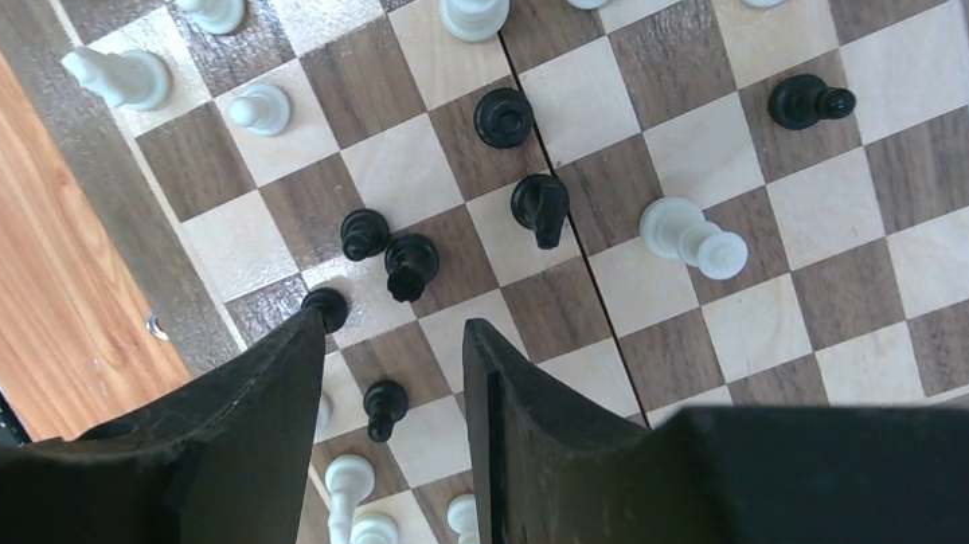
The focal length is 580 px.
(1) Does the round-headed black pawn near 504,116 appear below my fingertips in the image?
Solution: no
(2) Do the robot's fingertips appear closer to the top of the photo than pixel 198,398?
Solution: yes
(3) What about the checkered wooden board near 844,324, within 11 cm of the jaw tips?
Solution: no
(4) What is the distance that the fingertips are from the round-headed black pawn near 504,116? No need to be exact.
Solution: 7 cm
